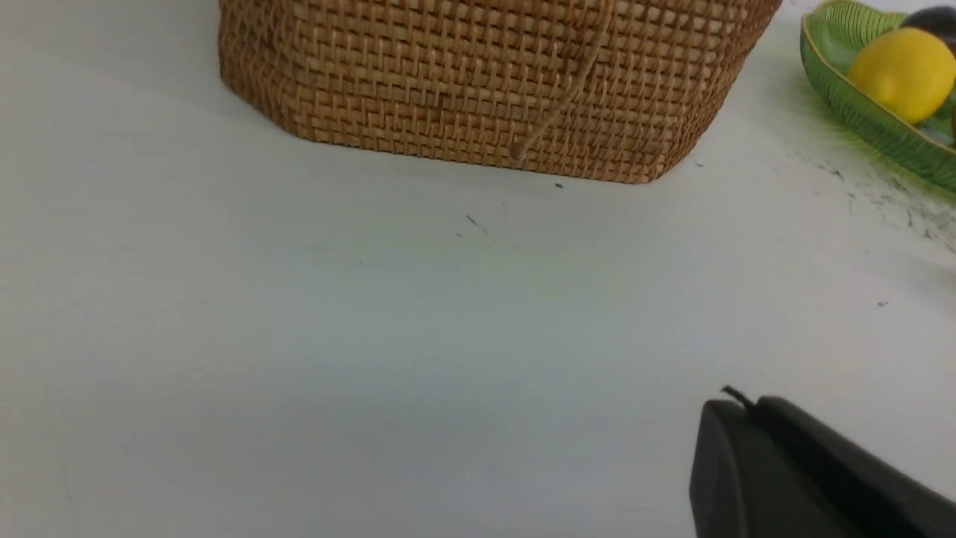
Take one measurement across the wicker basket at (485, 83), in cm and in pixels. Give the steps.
Actual size ≈ 24.0 cm
Edges: (232, 91), (728, 91)
Apparent size = 728 - 232 = 496 px
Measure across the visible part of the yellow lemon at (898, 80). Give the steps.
Actual size ≈ 6.1 cm
Edges: (880, 106), (931, 34)
Apparent size = sqrt((931 - 880)^2 + (106 - 34)^2) = 88 px
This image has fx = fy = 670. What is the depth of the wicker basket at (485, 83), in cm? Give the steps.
Distance from the camera = focal length * actual size / apparent size = 670 * 24.0 / 496 = 32.4 cm
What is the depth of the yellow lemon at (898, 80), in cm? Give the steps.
Distance from the camera = focal length * actual size / apparent size = 670 * 6.1 / 88 = 46.4 cm
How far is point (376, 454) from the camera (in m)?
0.216
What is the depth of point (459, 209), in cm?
31.5
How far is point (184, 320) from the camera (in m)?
0.230
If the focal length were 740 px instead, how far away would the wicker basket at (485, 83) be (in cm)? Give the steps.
Distance from the camera = focal length * actual size / apparent size = 740 * 24.0 / 496 = 35.8 cm
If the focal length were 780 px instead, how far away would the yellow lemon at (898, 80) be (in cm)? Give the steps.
Distance from the camera = focal length * actual size / apparent size = 780 * 6.1 / 88 = 54.1 cm
